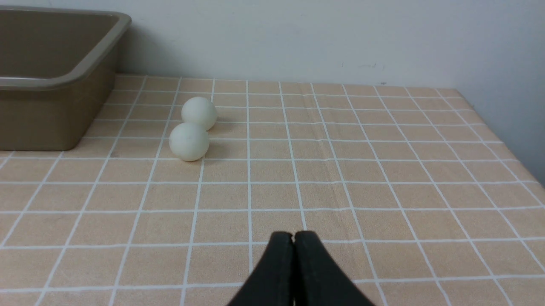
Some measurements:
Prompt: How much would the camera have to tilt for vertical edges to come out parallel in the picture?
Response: 35 degrees.

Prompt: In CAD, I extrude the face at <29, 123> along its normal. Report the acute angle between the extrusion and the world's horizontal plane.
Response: 15 degrees.

